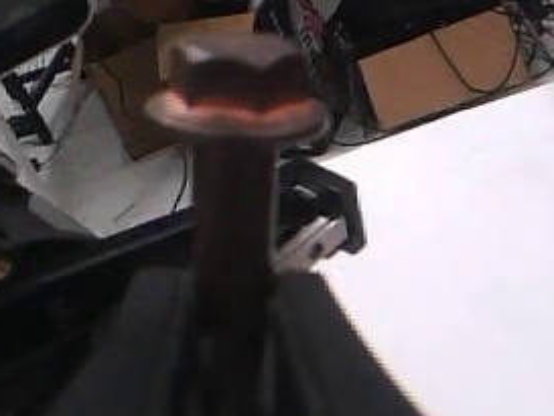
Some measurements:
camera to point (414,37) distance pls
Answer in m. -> 2.010
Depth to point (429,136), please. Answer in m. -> 0.674
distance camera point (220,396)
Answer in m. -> 0.122
